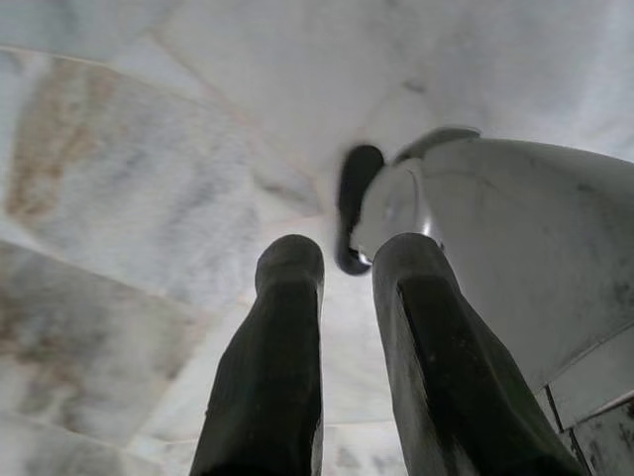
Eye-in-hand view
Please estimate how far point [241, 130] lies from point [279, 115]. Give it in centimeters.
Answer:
6.1 centimeters
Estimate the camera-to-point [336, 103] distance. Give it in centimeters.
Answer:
57.3 centimeters
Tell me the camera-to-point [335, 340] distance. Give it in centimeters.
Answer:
65.2 centimeters
